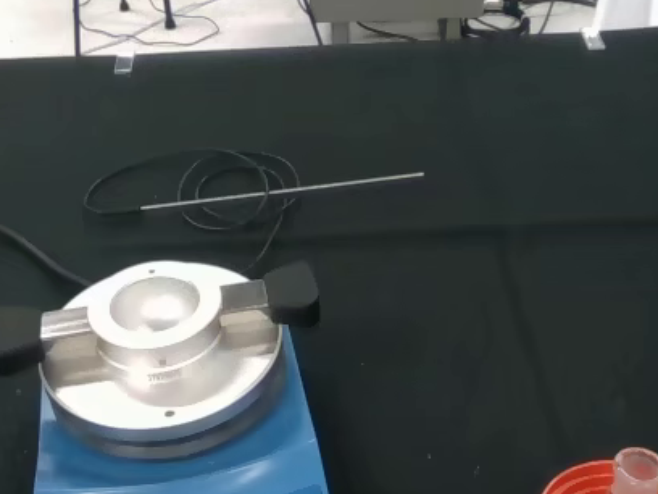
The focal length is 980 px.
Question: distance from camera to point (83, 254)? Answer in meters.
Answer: 0.800

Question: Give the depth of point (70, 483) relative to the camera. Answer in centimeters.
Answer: 54.4

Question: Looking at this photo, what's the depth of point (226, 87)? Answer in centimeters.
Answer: 100.7

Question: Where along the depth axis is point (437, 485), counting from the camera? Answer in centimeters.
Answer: 60.8

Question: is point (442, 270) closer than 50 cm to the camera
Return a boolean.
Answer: false

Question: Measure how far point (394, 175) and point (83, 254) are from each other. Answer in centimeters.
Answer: 27.7

